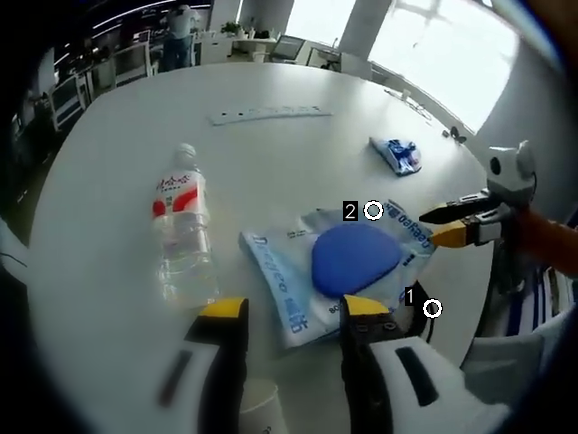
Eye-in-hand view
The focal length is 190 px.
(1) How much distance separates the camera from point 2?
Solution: That's 23.3 cm.
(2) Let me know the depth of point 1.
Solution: It's roughly 16.9 cm from the lens.
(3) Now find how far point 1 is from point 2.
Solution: Straight line: 15.4 cm.
